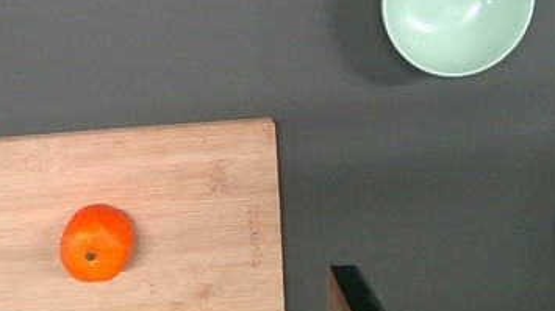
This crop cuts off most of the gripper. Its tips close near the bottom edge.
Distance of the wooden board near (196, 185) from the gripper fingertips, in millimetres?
440 millimetres.
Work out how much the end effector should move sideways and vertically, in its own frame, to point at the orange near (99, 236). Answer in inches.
Left by 3.0 inches, down by 4.7 inches.
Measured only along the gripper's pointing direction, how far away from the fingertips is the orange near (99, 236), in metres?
0.387 metres.
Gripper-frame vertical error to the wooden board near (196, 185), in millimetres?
Down by 82 millimetres.
